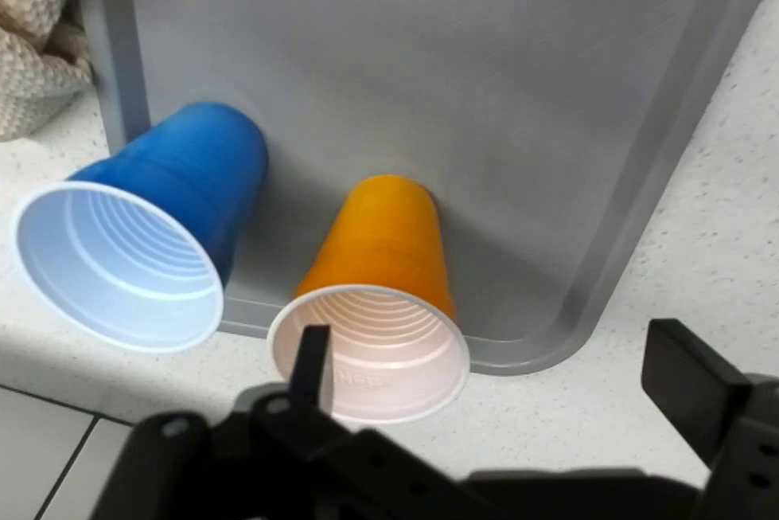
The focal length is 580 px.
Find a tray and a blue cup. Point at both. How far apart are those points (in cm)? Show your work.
Tray: pixel (523, 102), depth ≈ 30.1 cm
Blue cup: pixel (128, 229), depth ≈ 30.2 cm
Gap in the image plane ≈ 21.6 cm
Depth gap = 30.2 − 30.1 = 0.1 cm
Distance = √(gap in the image plane² + depth gap²) = √(21.6² + 0.1²) = 21.6 cm
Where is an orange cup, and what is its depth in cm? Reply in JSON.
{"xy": [390, 313], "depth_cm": 30.6}
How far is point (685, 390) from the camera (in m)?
0.138
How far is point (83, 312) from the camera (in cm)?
27.3
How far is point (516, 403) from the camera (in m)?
0.456
